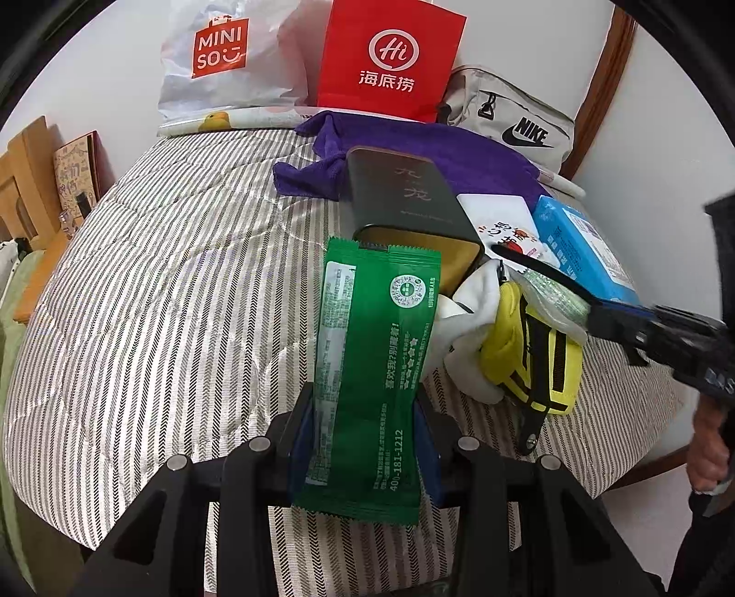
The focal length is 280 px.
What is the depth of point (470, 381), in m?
0.153
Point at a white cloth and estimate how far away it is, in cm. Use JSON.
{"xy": [464, 349], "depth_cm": 14.0}
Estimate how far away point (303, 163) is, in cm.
29.1
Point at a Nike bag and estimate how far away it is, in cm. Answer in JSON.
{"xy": [519, 124], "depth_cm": 39.7}
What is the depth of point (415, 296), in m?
0.111
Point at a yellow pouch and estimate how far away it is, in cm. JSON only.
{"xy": [538, 354], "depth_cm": 16.2}
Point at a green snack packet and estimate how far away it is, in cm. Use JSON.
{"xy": [372, 368], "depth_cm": 10.8}
